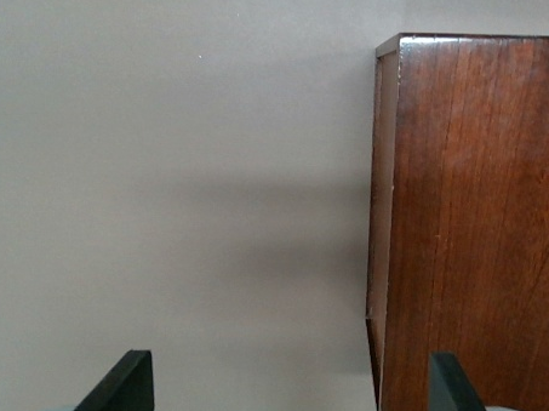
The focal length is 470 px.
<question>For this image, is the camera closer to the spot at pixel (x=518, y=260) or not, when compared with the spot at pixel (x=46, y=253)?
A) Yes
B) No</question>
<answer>A)</answer>
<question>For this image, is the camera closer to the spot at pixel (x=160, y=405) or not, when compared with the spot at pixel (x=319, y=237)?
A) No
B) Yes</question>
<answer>A)</answer>
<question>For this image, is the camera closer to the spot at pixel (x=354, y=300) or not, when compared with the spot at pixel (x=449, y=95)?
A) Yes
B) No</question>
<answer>B)</answer>
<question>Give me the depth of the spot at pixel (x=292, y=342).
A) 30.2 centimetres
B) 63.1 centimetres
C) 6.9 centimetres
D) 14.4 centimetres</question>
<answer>B)</answer>
